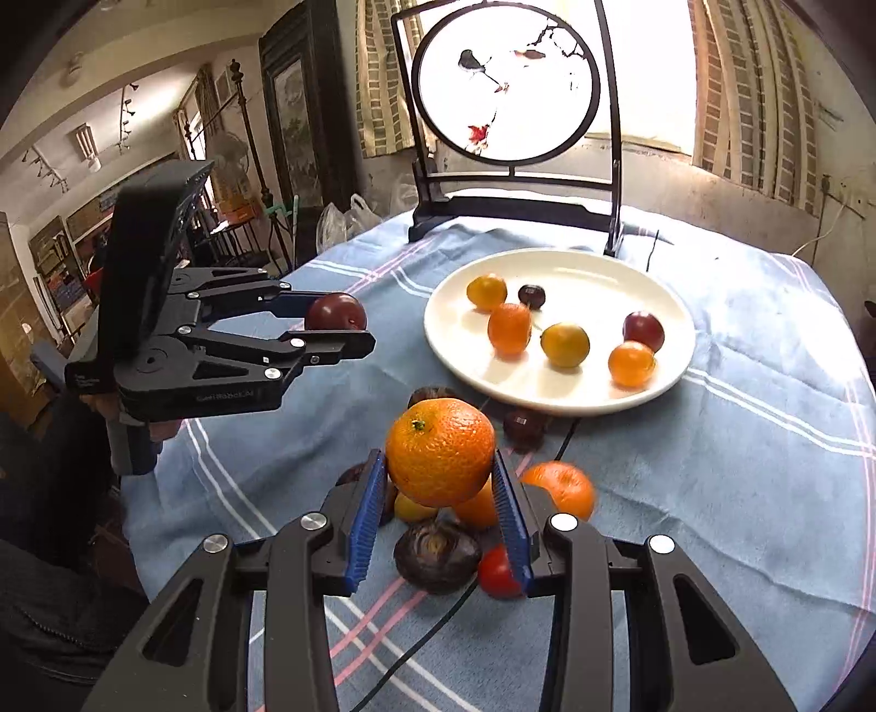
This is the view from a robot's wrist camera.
Question: If the red tomato near (497, 582) is pushed straight away from the dark brown round fruit near (335, 310), which way does the red tomato near (497, 582) slide in the image, right or left?
Answer: right

Question: If a portrait-mode effect kept the foreground crisp and blurred the background, which of the red tomato near (497, 582) or the small smooth orange fruit near (509, 327) would end up blurrier?
Answer: the small smooth orange fruit

Question: To put the dark brown round fruit near (335, 310) on the opposite side of the red tomato near (497, 582) in the camera's view, should it be moved right or left?
Answer: right

Question: For a narrow frame that holds only half the photo, right or left, which half should go in so the part of the white plate near (591, 290) is excluded?
Answer: left

